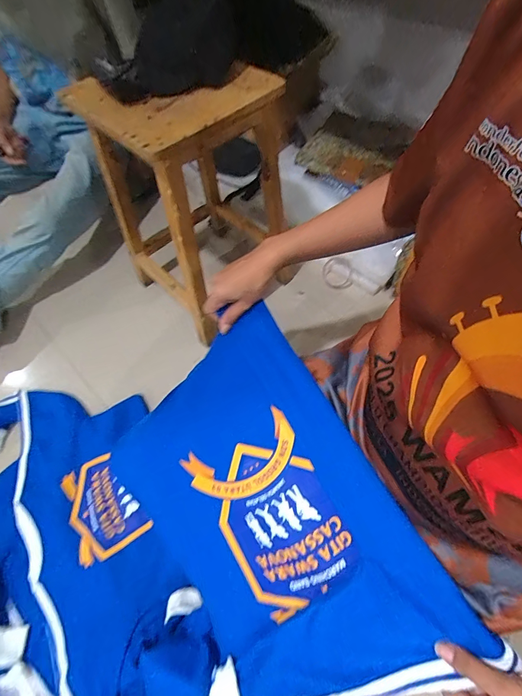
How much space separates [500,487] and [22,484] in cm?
85.3

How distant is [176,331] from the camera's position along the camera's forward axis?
1052mm

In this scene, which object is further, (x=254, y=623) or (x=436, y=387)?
(x=254, y=623)

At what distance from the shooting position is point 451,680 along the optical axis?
376mm

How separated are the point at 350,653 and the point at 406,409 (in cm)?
32.2

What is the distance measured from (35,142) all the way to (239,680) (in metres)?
1.34

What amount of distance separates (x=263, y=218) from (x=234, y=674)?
1.07 metres

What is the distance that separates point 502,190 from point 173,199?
0.51 meters

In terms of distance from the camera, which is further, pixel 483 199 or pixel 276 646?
pixel 276 646

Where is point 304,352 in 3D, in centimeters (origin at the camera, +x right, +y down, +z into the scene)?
(11.3, 1.2, 88.8)

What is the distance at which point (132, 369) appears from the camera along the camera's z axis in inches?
38.70

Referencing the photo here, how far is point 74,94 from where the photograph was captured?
1.920 feet

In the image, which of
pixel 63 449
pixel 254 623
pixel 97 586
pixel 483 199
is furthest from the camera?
pixel 63 449

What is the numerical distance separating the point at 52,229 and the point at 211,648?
3.297ft

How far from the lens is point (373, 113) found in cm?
109.0

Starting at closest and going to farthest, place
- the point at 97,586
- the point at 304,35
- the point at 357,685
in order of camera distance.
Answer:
the point at 357,685 < the point at 97,586 < the point at 304,35

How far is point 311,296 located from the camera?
0.97 meters

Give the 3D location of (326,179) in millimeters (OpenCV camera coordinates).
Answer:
(206, -524, 1060)

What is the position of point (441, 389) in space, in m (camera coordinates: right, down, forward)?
(0.154, 0.036, 0.290)

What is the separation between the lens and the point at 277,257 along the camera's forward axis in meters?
0.52

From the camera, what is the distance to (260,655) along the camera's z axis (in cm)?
45.8

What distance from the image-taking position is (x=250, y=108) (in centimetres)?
57.1

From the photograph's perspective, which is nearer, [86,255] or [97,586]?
[97,586]
